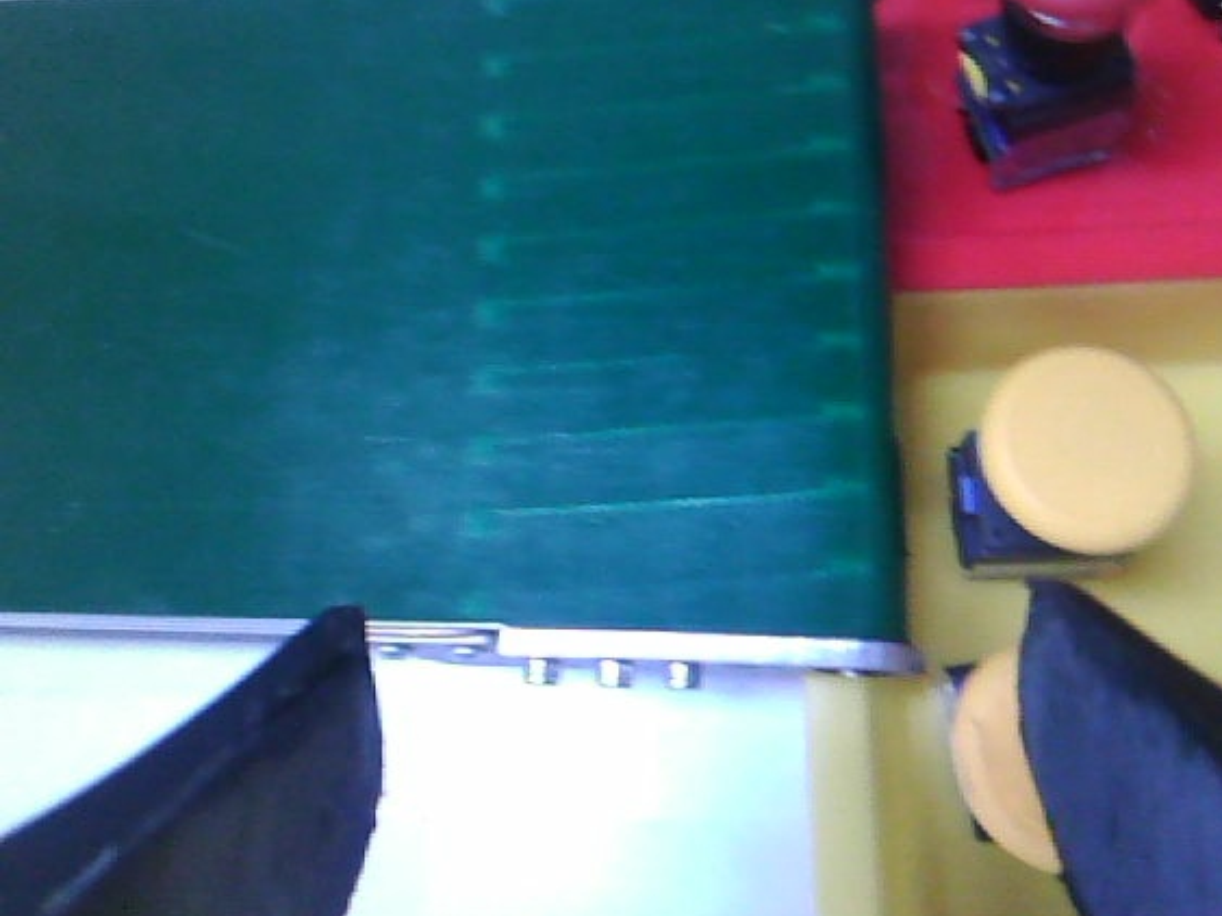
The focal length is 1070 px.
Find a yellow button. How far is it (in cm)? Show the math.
Position in the image: (1088, 452)
Opposite edges: (982, 451), (1192, 451)
Size in the image = 1192 - 982 = 210 px
Actual size ≈ 3.7 cm
Distance from the camera = focal length * actual size / size in the image = 1070 * 3.7 / 210 = 18.9 cm
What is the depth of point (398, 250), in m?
0.233
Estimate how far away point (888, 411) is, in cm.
21.4
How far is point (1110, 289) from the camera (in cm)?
25.4
